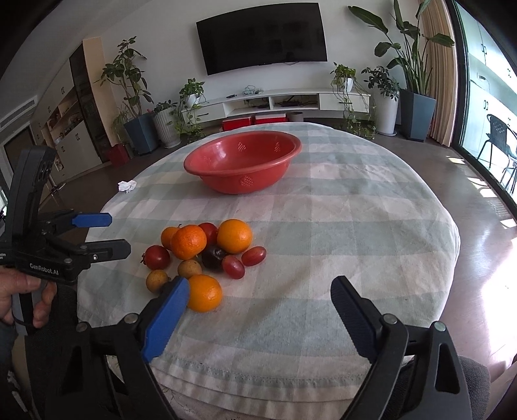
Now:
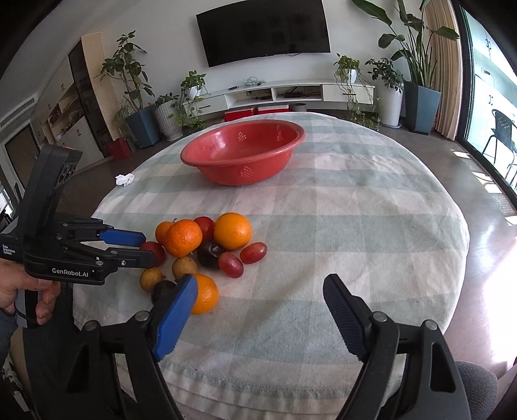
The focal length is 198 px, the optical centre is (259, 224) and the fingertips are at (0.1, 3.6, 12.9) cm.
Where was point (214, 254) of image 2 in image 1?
[217, 257]
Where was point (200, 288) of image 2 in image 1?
[204, 288]
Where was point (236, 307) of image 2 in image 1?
[238, 305]
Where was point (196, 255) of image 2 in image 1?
[200, 258]
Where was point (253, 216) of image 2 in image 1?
[253, 223]
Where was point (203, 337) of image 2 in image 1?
[207, 333]
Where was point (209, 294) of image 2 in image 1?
[214, 293]
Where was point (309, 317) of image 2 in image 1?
[305, 313]
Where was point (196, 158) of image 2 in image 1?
[198, 168]
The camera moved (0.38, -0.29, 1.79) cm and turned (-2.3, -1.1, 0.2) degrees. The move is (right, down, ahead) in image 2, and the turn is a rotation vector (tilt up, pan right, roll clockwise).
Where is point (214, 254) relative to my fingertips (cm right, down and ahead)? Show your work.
Match in image 1: (217, 257)
Lens distortion: small
Without the rotation = (217, 257) rotated by (2.3, 1.1, -0.2) degrees = (221, 249)
Shift in x = 221 - 214 = 7 px, too small to triangulate
Depth by eye ≈ 18.3 cm
Right of the camera ≈ -4.3 cm
Down from the camera ≈ 2.9 cm
Offset = (right, down, depth) - fingertips = (-4.3, 2.9, 18.3) - (0.1, 3.6, 12.9) = (-4.4, -0.7, 5.4) cm
If I closed now, would that point be between the fingertips? no
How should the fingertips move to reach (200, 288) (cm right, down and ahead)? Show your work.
Match in image 1: (204, 288)
Lens distortion: small
Without the rotation = (204, 288) rotated by (2.3, 1.1, -0.2) degrees = (209, 279)
Shift in x = 209 - 200 = 9 px, too small to triangulate
Depth by eye ≈ 15.1 cm
Right of the camera ≈ -4.8 cm
Down from the camera ≈ 5.2 cm
Offset = (right, down, depth) - fingertips = (-4.8, 5.2, 15.1) - (0.1, 3.6, 12.9) = (-4.9, 1.6, 2.2) cm
If I closed now, would that point be between the fingertips? no
